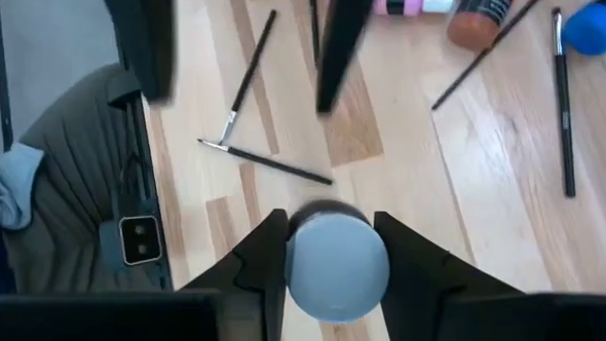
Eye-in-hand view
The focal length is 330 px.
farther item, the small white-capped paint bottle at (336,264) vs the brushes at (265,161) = The brushes.
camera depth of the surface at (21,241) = 0.580 meters.
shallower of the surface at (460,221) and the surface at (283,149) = The surface at (460,221).
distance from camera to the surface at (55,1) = 1.564 meters.
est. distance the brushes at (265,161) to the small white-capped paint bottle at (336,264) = 0.233 meters.
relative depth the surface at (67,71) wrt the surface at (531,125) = 1.260 meters.
